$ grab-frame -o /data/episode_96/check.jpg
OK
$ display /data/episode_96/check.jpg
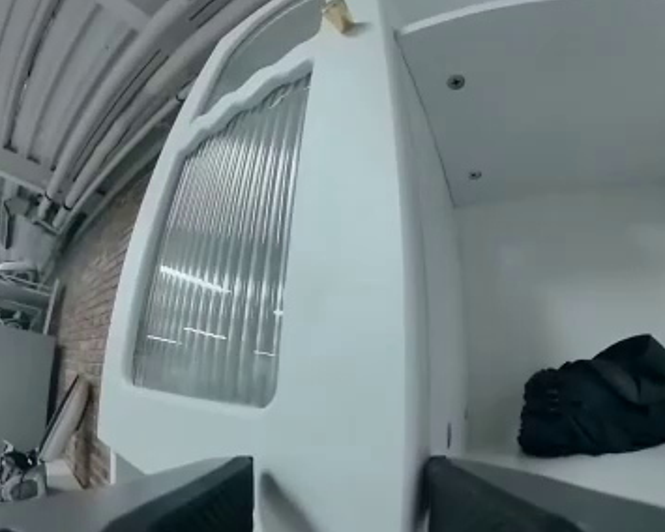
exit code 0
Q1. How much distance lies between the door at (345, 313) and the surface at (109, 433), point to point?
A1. distance from the door at (345, 313) to the surface at (109, 433) is roughly 9.8 inches

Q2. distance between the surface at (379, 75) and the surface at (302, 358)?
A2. The actual distance between the surface at (379, 75) and the surface at (302, 358) is close to 6.1 inches.

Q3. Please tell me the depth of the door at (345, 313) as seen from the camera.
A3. The estimated depth of the door at (345, 313) from the camera is 4.0 inches.

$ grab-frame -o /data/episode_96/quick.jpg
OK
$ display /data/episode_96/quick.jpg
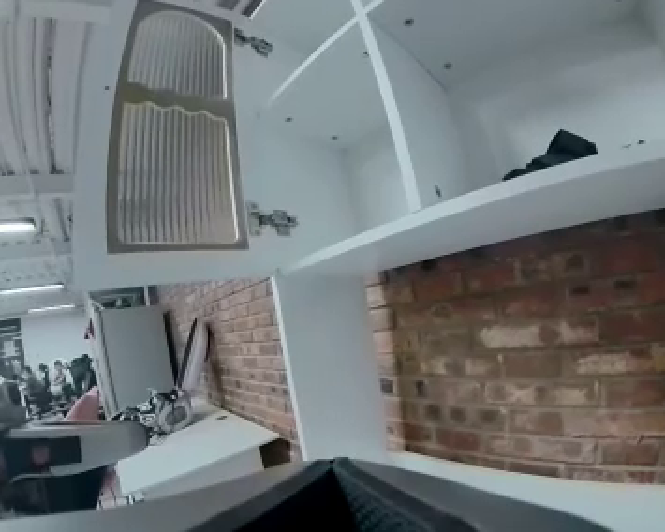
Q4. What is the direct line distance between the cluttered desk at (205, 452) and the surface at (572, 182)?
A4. distance from the cluttered desk at (205, 452) to the surface at (572, 182) is roughly 49.8 inches

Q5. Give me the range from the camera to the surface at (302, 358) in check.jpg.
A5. The distance between the lens and the surface at (302, 358) in check.jpg is 4.1 inches.

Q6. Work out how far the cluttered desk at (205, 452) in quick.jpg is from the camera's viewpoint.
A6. From where the picture was taken, the cluttered desk at (205, 452) in quick.jpg is about 35.2 inches away.

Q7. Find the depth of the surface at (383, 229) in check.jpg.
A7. From where the picture was taken, the surface at (383, 229) in check.jpg is about 4.2 inches away.

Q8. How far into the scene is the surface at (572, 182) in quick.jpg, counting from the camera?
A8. From the lens, the surface at (572, 182) in quick.jpg is about 8.1 inches away.

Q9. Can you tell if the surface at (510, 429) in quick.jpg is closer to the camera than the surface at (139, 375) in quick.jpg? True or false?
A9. true

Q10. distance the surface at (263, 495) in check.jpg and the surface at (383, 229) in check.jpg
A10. A string stretched from the surface at (263, 495) in check.jpg to the surface at (383, 229) in check.jpg would measure 4.8 inches.

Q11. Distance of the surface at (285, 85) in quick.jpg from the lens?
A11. Looking through the camera, the surface at (285, 85) in quick.jpg is about 18.8 inches away.

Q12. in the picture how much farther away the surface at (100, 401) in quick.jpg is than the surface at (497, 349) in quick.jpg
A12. The surface at (100, 401) in quick.jpg sits deeper in the scene than the surface at (497, 349) in quick.jpg, by 56.0 inches.

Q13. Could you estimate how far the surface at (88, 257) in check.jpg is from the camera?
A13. The surface at (88, 257) in check.jpg appears at a camera distance of 64.7 inches.

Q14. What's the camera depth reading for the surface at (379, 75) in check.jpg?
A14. As far as I can tell, the surface at (379, 75) in check.jpg is 5.9 inches from the camera.

